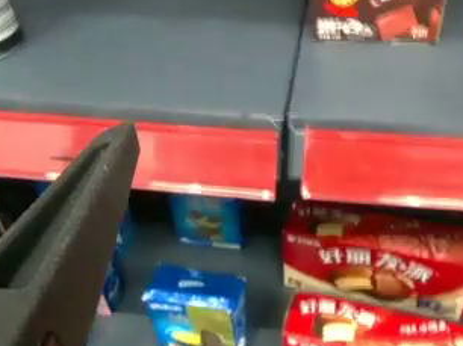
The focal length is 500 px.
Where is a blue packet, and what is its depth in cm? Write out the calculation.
Position in the image: (197, 315)
Edges: (147, 308), (245, 324)
Size in pixels = √((245 − 147)² + (324 − 308)²) = 99 px
Physical size ≈ 10.4 cm
Distance = focal length × physical size / size in pixels = 500 × 10.4 / 99 = 52.5 cm
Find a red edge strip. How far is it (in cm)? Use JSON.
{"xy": [192, 148], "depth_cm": 29.0}
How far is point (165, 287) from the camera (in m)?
0.507
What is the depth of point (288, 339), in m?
0.490
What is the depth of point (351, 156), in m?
0.288
